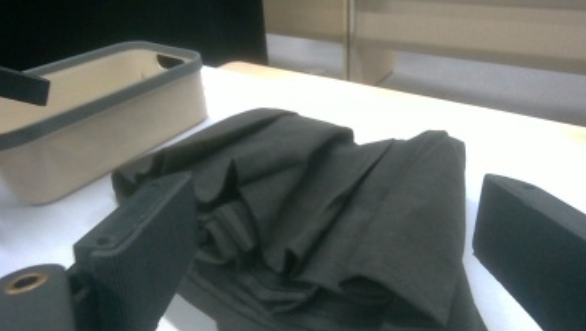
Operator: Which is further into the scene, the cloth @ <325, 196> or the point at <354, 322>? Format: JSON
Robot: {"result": "cloth @ <325, 196>"}
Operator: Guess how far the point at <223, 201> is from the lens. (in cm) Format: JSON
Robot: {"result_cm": 26.0}
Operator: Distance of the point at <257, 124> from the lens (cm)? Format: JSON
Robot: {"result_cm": 35.6}
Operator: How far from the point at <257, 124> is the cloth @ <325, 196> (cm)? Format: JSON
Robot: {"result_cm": 12.0}
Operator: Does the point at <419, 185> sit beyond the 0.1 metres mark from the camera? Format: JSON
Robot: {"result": true}
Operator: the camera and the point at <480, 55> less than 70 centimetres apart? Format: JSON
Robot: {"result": false}
